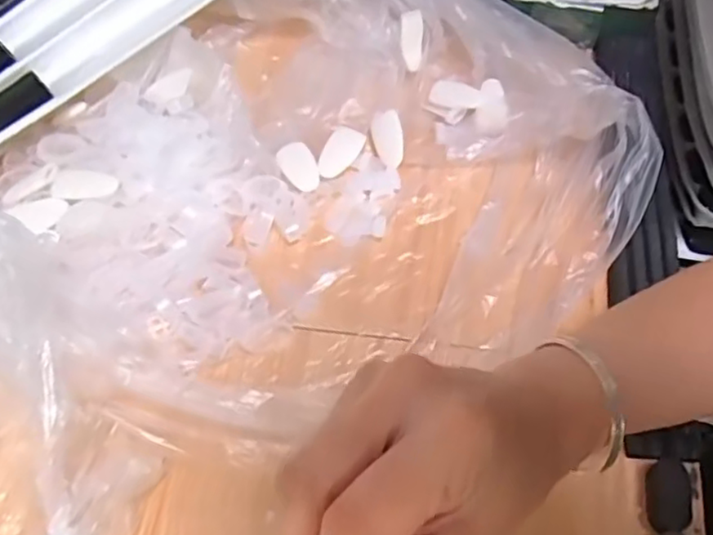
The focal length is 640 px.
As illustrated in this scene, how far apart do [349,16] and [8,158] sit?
276 mm

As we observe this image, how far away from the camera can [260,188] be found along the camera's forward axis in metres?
0.450

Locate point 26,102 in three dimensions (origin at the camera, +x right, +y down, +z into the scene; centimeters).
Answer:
(-23.1, -11.6, 46.7)

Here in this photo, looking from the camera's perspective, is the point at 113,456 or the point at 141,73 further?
the point at 141,73

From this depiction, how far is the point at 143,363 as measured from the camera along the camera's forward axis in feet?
1.235

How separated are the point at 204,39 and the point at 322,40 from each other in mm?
102

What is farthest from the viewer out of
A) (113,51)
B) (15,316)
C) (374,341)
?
(113,51)

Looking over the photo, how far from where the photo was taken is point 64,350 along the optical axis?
38.2 cm

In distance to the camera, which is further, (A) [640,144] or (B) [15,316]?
(A) [640,144]

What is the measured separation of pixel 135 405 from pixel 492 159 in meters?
0.289

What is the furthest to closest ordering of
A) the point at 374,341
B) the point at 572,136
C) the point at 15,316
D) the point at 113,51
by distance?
the point at 113,51 → the point at 572,136 → the point at 374,341 → the point at 15,316

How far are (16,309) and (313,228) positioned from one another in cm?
18.7

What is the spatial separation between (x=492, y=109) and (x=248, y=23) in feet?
0.741

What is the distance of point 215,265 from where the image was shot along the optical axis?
16.72 inches

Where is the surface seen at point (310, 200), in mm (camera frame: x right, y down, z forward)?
(-31, -47, 452)

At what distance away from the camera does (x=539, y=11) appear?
506 mm

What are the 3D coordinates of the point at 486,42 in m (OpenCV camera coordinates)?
(0.100, -0.172, 0.488)

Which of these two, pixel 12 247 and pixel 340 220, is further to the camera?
pixel 340 220

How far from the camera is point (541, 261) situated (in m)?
0.412

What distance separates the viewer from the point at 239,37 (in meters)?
0.555

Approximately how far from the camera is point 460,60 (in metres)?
0.511

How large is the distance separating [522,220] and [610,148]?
0.259 feet

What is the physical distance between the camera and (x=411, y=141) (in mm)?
486
